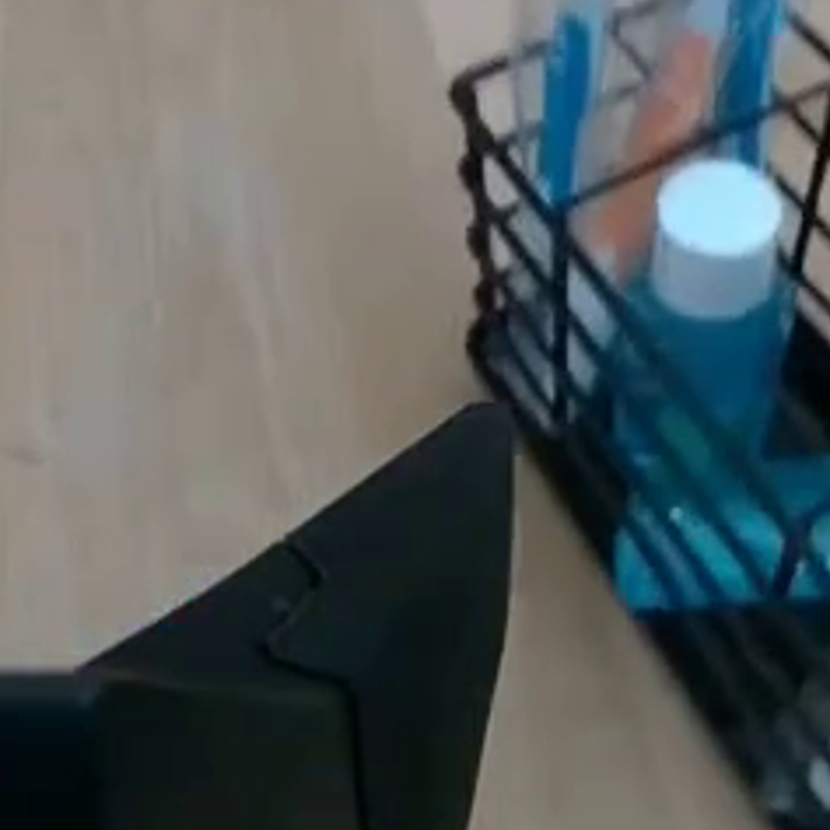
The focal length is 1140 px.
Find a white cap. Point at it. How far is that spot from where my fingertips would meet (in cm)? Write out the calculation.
Where the fingertips would meet: at (694, 443), depth ≈ 10.9 cm
White cap: at (712, 264), depth ≈ 19.9 cm
Ahead = object depth - fingertip depth = 19.9 - 10.9 = 9.0 cm
Right of the fingertips ≈ 1.2 cm
Down from the fingertips ≈ -1.6 cm
Total distance = √(ahead² + right² + down²) = √(9.0² + 1.2² + (-1.6)²) = 9.2 cm
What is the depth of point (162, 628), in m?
0.063
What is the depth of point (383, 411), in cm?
29.4
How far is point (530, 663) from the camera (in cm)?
25.3
